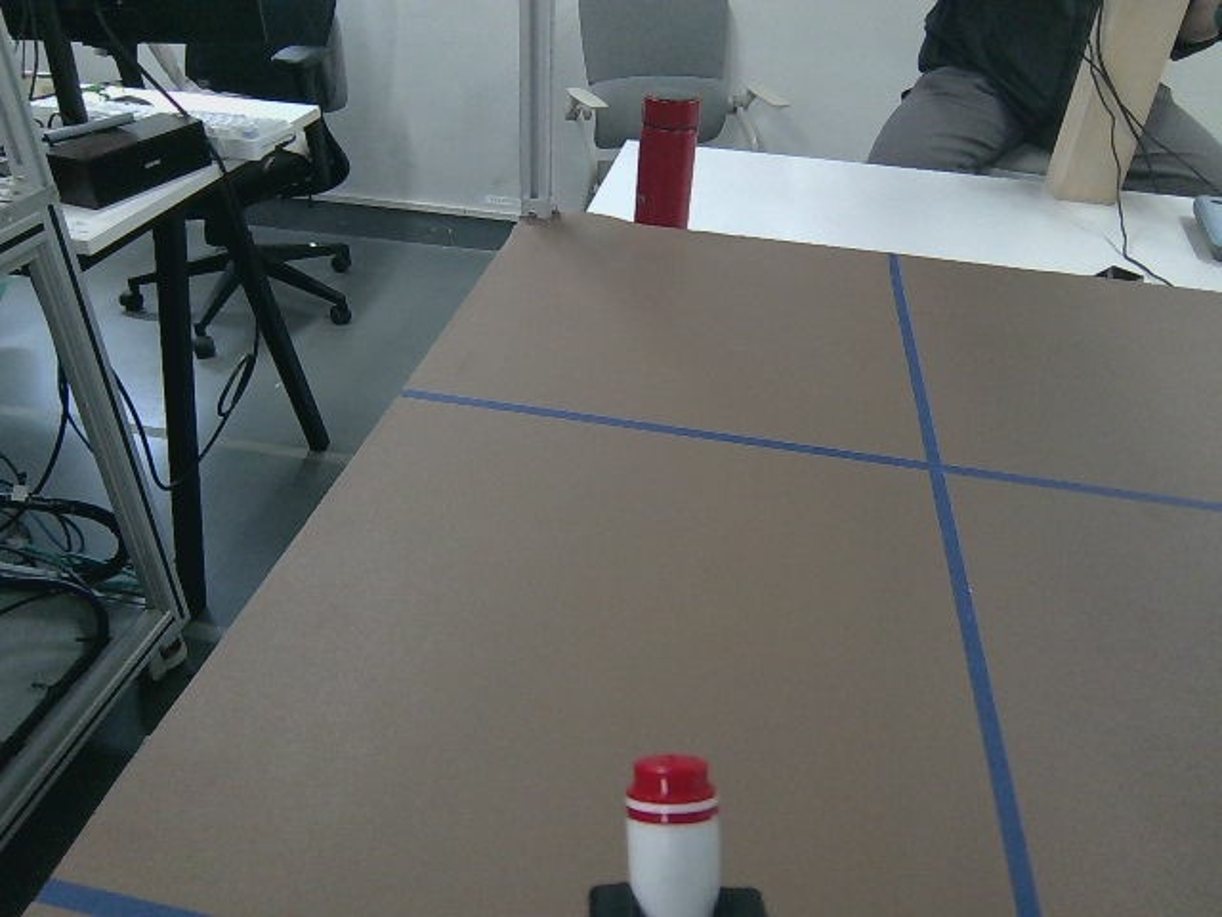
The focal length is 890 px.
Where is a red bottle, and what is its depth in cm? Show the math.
Pixel: (669, 119)
Opposite edges: (638, 159), (691, 163)
Apparent span = sqrt((691 - 638)^2 + (163 - 159)^2) = 53 px
Real span ≈ 6.0 cm
Depth = focal length * real span / apparent span = 890 * 6.0 / 53 = 100.8 cm
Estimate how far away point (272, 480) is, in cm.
191.5
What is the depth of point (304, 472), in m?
1.944
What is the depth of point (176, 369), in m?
1.439
